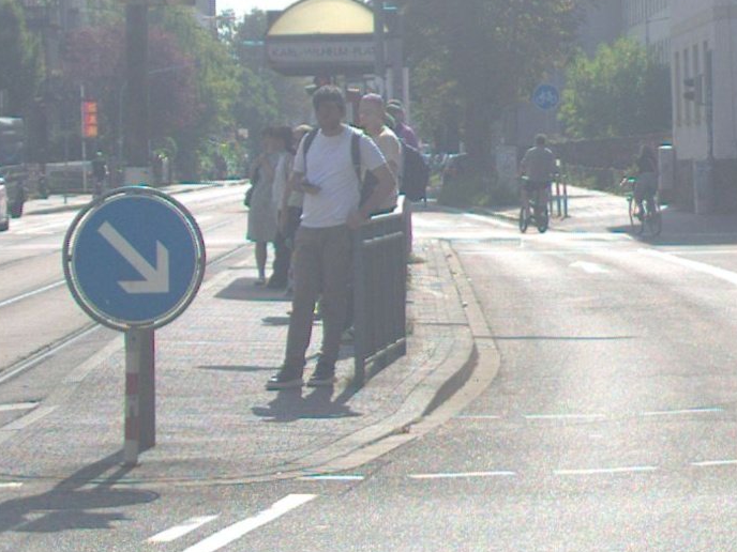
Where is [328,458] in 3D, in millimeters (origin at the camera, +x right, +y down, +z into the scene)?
(-191, 855, 17443)

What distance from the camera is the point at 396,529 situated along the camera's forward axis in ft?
48.2

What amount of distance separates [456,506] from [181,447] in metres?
2.57

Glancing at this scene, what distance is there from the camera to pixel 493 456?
706 inches

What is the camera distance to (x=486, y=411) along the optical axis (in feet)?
69.8

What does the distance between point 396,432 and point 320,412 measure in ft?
4.00

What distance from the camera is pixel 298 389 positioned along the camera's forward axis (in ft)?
71.4

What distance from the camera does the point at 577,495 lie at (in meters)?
15.8

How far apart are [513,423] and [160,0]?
12.9ft

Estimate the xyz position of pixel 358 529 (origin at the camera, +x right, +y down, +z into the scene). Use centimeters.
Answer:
(-4, 101, 1480)

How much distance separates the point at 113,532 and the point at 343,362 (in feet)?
24.4

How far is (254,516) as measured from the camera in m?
15.1

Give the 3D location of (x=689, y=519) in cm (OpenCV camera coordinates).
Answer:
(129, 98, 1476)

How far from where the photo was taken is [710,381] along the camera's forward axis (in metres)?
23.5

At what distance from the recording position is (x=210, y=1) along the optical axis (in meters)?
17.8

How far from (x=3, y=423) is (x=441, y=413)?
2434mm

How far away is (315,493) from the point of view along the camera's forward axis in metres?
16.2
